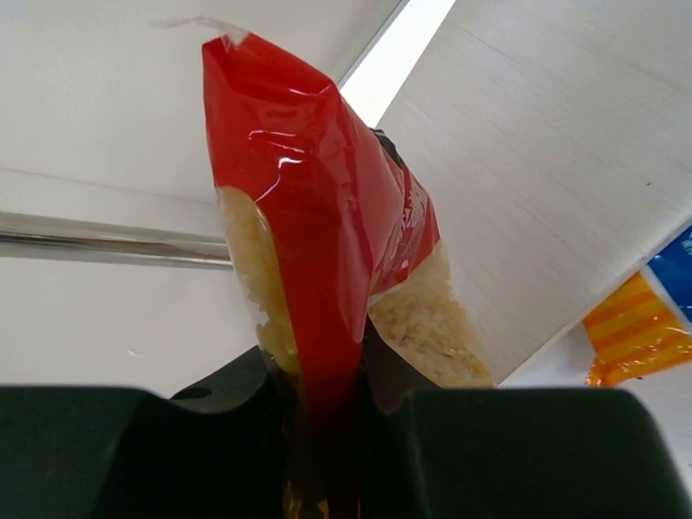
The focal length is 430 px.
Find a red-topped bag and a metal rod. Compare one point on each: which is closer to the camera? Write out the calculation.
Red-topped bag: pixel (318, 273), depth ~ 7.8 cm
Metal rod: pixel (27, 237), depth ~ 22.5 cm
Compare the depths: 7.8 < 22.5
Answer: red-topped bag
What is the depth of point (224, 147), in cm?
7.4
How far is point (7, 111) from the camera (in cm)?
37.5
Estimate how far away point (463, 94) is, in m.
0.272
